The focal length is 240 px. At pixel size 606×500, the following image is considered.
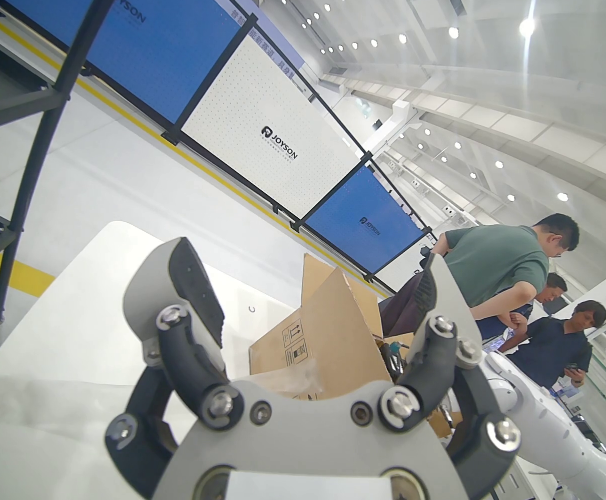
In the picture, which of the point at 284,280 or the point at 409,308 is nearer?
the point at 409,308

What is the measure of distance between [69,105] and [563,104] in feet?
21.66

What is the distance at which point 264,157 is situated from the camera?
7.374 ft

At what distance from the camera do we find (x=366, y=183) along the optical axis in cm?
258.2

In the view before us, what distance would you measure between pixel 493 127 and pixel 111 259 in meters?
6.49

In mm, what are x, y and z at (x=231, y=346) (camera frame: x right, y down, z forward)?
(-141, 191, 479)

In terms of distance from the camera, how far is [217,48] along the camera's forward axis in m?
1.68

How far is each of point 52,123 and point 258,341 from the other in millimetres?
540

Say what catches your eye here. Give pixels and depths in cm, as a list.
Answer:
- box (331, 330): 35.5 cm

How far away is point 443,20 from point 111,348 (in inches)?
251.78

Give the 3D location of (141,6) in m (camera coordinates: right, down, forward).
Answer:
(-1.099, -1.641, 1.465)

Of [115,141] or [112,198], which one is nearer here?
[112,198]

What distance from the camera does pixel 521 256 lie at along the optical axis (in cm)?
113.1

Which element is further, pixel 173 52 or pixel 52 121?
pixel 173 52

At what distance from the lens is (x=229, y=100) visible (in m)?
1.91

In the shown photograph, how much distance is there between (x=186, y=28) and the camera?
5.175ft

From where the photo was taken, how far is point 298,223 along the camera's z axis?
9.147 ft

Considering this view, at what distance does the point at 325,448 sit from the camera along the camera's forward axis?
5.5cm
